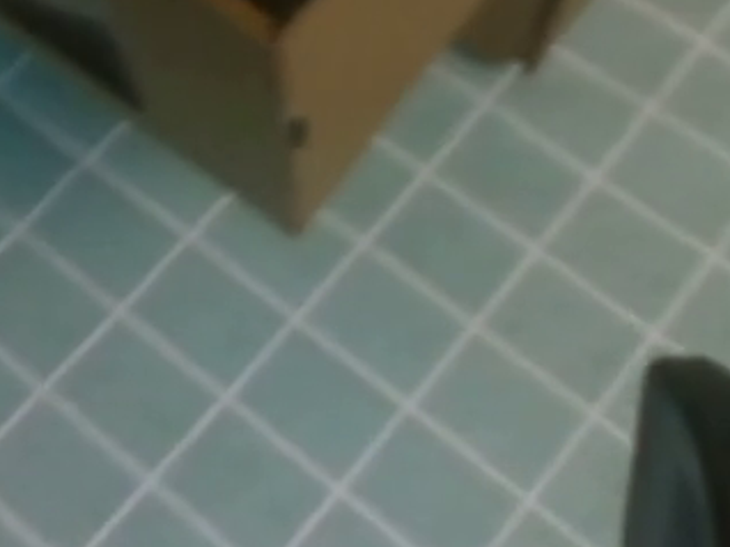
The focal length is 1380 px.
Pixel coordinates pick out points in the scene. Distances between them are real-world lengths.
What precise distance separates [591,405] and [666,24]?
17.1 centimetres

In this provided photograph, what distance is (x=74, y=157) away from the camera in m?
0.507

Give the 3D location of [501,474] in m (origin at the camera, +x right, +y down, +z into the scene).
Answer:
(0.045, 0.067, 0.475)

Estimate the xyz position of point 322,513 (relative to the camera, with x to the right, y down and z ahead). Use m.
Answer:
(-0.014, 0.079, 0.461)

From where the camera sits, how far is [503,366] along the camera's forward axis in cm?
49.3

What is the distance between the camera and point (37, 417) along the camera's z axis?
1.518 ft

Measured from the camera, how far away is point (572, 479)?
0.478m

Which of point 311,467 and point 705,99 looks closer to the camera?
point 311,467

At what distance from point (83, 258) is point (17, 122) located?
0.207 ft

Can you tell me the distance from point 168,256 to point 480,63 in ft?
0.490

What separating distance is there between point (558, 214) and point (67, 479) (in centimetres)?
20.3

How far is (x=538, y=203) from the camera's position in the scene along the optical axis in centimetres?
52.4

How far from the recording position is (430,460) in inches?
18.67

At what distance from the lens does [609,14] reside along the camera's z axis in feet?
1.864

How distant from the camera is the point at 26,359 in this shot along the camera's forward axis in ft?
1.544

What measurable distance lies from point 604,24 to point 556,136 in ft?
0.194

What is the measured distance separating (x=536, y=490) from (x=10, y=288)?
19.2 cm

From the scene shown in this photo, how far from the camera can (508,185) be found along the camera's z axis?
0.526 meters

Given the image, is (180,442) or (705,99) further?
(705,99)

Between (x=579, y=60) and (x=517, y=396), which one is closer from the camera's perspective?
(x=517, y=396)

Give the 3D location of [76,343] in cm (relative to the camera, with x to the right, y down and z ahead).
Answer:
(-10.0, 2.5, 47.5)
